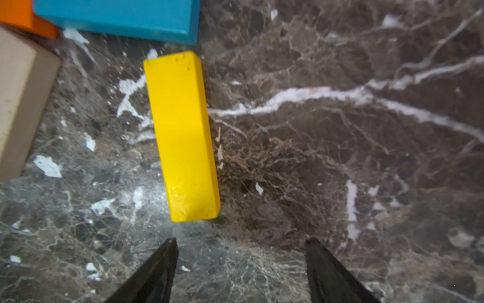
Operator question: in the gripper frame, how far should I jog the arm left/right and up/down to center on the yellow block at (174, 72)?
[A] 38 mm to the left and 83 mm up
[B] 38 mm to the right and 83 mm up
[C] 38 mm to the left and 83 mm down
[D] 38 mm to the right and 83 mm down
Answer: A
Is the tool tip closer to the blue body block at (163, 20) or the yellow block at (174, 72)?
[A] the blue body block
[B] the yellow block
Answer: B
